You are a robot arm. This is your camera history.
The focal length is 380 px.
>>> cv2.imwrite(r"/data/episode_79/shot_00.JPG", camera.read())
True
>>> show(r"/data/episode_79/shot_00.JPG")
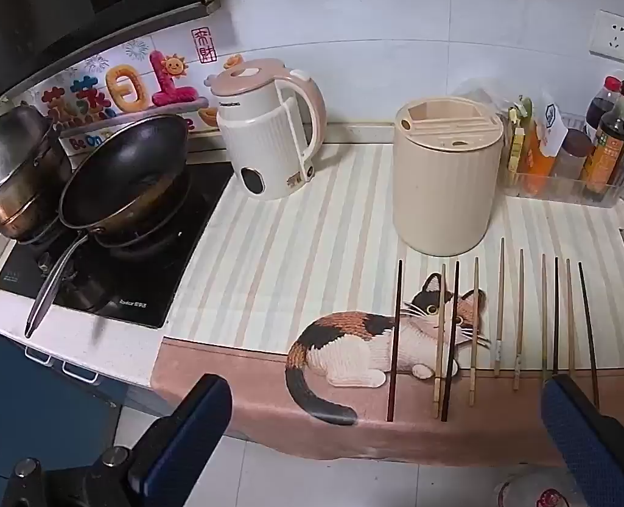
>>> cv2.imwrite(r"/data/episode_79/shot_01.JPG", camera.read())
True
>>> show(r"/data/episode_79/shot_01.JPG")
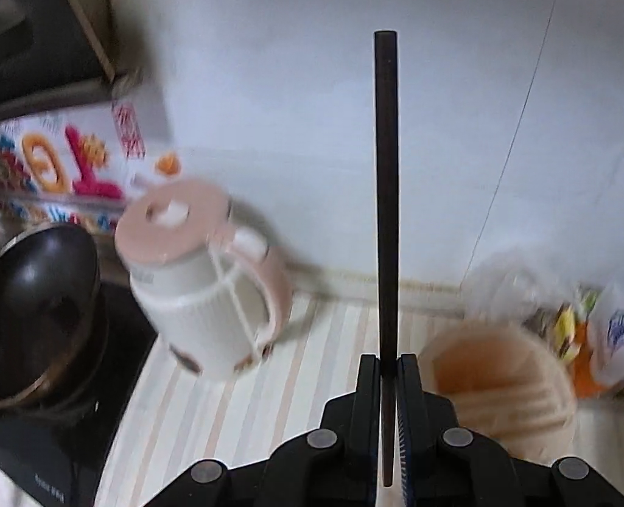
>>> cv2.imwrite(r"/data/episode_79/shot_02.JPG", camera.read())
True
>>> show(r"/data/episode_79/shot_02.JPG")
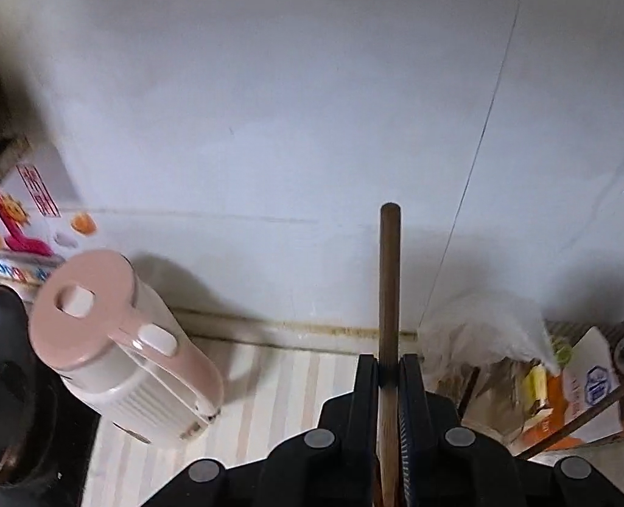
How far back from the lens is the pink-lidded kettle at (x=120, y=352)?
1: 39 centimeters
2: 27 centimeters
2: 27 centimeters

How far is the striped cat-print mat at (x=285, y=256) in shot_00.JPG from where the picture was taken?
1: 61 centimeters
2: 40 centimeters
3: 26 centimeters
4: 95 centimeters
1: 61 centimeters

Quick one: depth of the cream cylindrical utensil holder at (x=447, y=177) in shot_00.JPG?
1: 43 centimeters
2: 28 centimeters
1: 43 centimeters

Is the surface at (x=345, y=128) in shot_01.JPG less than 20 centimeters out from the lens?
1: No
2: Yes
1: No

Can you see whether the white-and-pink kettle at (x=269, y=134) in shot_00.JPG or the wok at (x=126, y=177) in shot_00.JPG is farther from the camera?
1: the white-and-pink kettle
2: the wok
2: the wok

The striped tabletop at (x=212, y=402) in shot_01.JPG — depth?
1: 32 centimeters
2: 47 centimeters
2: 47 centimeters

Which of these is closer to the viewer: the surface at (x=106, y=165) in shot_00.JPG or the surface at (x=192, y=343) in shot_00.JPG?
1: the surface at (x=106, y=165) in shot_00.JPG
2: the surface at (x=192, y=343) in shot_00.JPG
2: the surface at (x=192, y=343) in shot_00.JPG

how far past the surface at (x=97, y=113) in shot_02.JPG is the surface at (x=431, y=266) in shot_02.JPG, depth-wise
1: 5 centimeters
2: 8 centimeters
2: 8 centimeters

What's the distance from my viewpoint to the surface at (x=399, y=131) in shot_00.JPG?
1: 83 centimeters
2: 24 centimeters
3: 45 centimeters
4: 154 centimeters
3: 45 centimeters

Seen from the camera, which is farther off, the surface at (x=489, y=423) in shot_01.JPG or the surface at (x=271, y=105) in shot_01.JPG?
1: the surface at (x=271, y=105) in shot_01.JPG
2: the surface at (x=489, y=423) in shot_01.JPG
1: the surface at (x=271, y=105) in shot_01.JPG

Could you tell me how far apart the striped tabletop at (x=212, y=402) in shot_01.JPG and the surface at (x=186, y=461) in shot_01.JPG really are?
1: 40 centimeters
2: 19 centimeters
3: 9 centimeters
3: 9 centimeters

